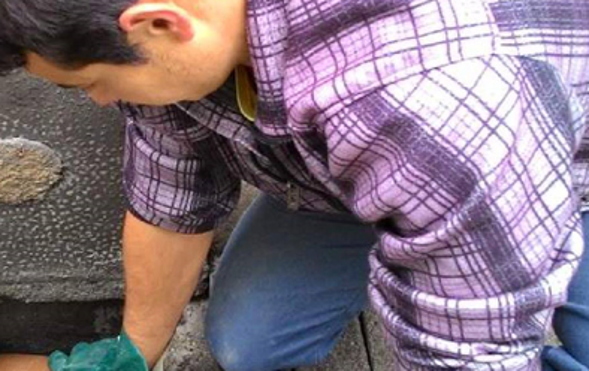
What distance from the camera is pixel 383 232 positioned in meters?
1.56

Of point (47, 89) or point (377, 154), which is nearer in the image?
point (377, 154)

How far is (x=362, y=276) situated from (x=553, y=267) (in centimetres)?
83

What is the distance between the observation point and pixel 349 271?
234 centimetres

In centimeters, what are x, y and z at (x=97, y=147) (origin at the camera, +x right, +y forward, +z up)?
(-37, 217, 7)

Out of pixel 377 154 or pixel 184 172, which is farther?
pixel 184 172

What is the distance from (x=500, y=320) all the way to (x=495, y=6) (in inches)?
16.0

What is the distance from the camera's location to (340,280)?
7.68 feet

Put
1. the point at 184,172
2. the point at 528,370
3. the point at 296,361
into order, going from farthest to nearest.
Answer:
the point at 296,361
the point at 184,172
the point at 528,370

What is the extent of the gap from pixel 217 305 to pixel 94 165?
429 mm

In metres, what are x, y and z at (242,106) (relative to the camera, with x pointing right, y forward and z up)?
(-0.07, 1.66, 0.11)

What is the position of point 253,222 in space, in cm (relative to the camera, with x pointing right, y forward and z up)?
(-9, 241, -8)

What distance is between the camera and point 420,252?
58.7 inches

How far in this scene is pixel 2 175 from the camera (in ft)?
7.16

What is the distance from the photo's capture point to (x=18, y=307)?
267cm

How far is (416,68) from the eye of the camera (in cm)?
138

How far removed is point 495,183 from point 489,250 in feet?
0.32

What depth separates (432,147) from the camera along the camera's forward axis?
1.39 m

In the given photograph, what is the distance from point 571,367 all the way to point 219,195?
667 millimetres

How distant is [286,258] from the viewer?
2344mm

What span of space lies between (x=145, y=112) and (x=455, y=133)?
645mm

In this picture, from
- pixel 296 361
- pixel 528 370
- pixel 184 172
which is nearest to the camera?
pixel 528 370

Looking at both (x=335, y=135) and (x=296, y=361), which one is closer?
(x=335, y=135)
